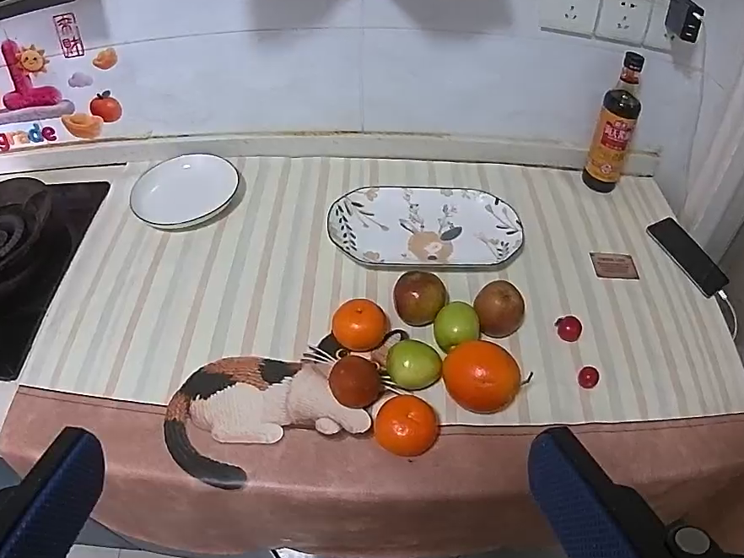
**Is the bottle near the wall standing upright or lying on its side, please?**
Standing upright

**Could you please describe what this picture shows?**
A kitchen counter with a striped, cat-printed cover holds a group of fruits, two white plates, a dark sauce bottle and a phone, with two gripper fingers in the foreground.

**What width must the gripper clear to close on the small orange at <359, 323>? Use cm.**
6.4 centimeters

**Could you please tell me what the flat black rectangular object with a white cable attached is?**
A phone

